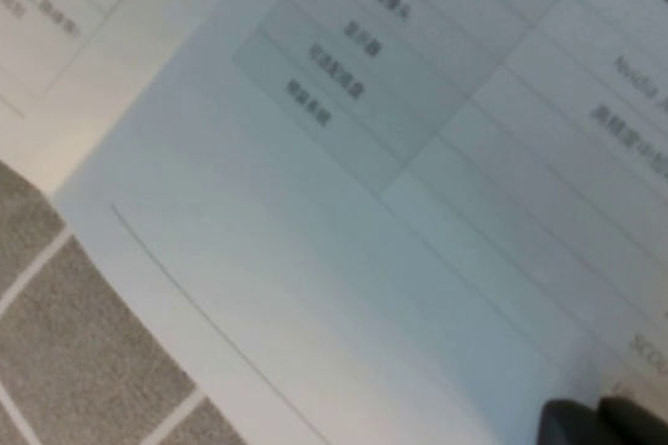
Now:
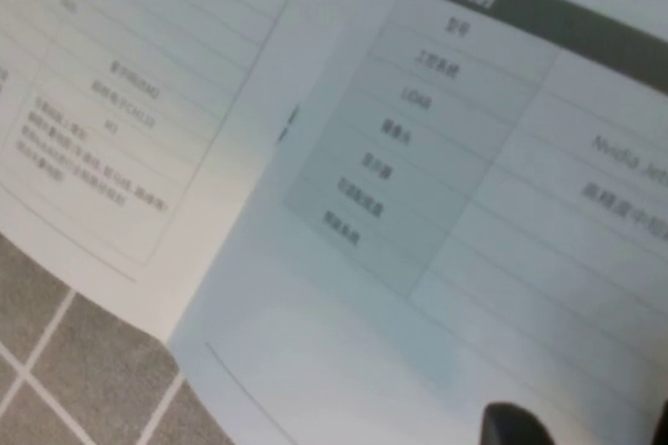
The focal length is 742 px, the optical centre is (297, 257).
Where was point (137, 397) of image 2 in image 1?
[3, 254]
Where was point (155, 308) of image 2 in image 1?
[43, 151]
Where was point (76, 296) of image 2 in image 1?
out of view
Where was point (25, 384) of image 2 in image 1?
out of view
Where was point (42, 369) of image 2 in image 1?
out of view
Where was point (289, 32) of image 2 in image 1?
out of view
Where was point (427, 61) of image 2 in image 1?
out of view
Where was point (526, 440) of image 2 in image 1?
on the gripper
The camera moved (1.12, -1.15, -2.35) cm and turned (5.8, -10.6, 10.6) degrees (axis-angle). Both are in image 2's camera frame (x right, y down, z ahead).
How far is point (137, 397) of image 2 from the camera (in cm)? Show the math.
In image 1: (3, 254)
Lens distortion: small
Without the rotation = (3, 254) rotated by (-5.8, 10.6, -10.6) degrees = (161, 367)
Disparity in y = 367 − 397 = -30 px
Pixels from centre = 367 − 257 = 110 px
Depth = (focal length × move down − pixels from centre × move ahead) ÷ disparity = (742 × (-1.15) − 110 × (-2.35)) ÷ (-30) = (-853.3 − (-258.5)) ÷ (-30) = -594.8 ÷ (-30) = 19.8 cm
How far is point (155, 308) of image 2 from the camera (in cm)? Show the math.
In image 1: (43, 151)
Lens distortion: small
Without the rotation = (43, 151) rotated by (-5.8, 10.6, -10.6) degrees = (182, 263)
Disparity in y = 263 − 308 = -45 px
Pixels from centre = 263 − 257 = 6 px
Depth = (focal length × move down − pixels from centre × move ahead) ÷ disparity = (742 × (-1.15) − 6 × (-2.35)) ÷ (-45) = (-853.3 − (-14.1)) ÷ (-45) = -839.2 ÷ (-45) = 18.6 cm
